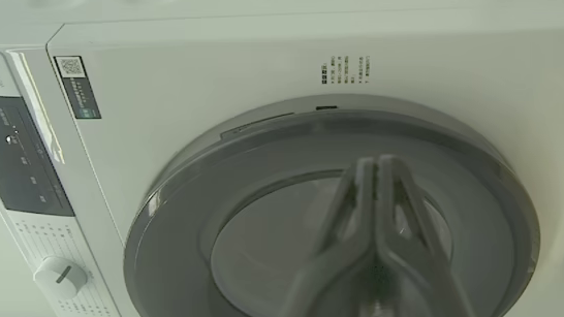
Estimate the camera's range to the point at (106, 254). Answer: 615 millimeters
Which is closest to the camera between the point at (20, 24) and the point at (275, 213)? Answer: The point at (20, 24)
Report the point-to-point distance between the point at (63, 214) and the point at (106, 254). Answer: 67 millimeters
Determine the distance from the point at (20, 24) to the point at (275, 213). Answer: 302 millimeters
In the actual world, the point at (251, 311) is how far from the point at (295, 6)? Answer: 404 millimeters
